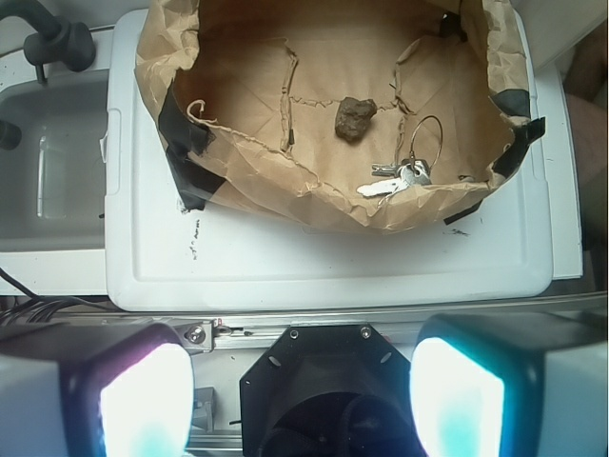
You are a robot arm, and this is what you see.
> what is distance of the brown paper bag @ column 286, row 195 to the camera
0.171 m
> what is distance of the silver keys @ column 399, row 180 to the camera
0.282 m
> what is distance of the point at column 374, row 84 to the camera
0.292 m
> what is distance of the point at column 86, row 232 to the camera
0.311 m
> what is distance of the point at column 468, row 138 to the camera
0.277 m
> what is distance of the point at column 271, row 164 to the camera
0.164 m
